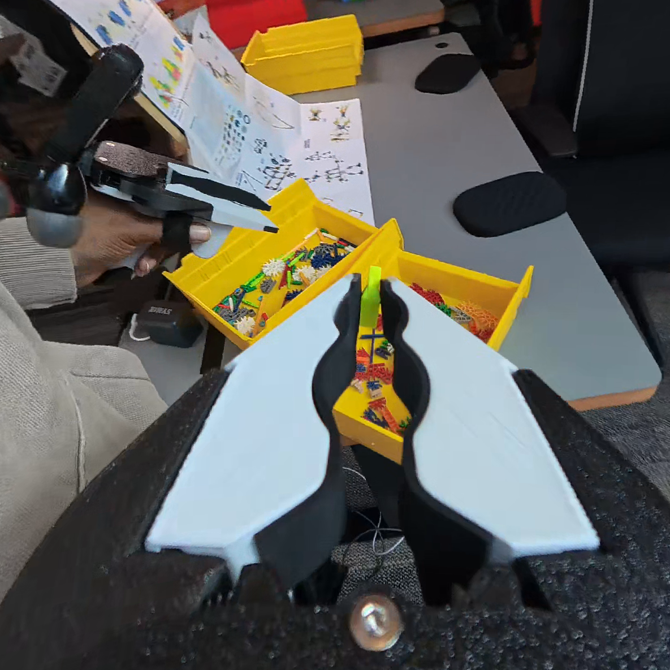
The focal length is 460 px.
Between the spot at pixel x=307, y=281 and the grey tabletop at x=425, y=151, the one that lies farther from the camera is the grey tabletop at x=425, y=151.
Between the spot at pixel x=44, y=504 and the spot at pixel x=240, y=92, the one that lies farther from the camera is the spot at pixel x=240, y=92.
Between the spot at pixel x=93, y=341 and the spot at pixel x=239, y=169, the one that lies farther from the camera is the spot at pixel x=93, y=341.
Between the spot at pixel x=200, y=96 and the spot at pixel x=302, y=170, the one that lies farther from the camera is the spot at pixel x=302, y=170.
The direct distance between the grey tabletop at x=425, y=151 and the spot at pixel x=240, y=92 works out to 417 millimeters.
